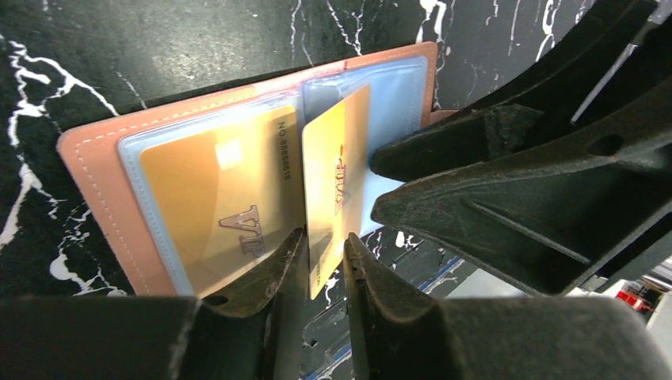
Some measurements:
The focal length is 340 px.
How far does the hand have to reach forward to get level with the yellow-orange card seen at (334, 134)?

2.0 centimetres.

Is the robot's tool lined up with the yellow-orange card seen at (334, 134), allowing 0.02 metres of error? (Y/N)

N.

